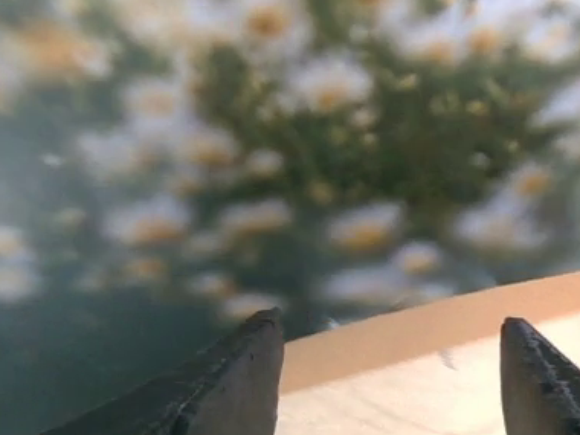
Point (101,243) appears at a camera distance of 18.5 centimetres.
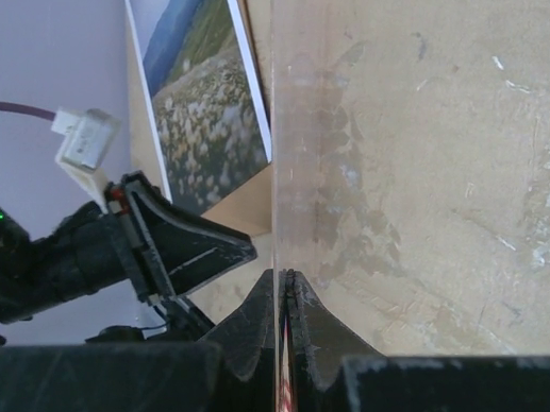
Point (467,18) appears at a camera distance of 25.5 centimetres.
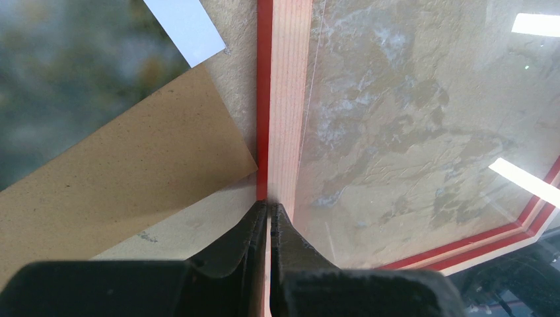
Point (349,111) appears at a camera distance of 16.0 centimetres.
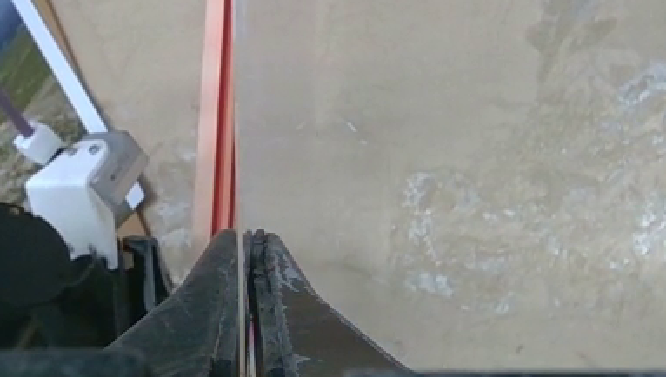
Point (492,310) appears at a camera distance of 44.8 centimetres.
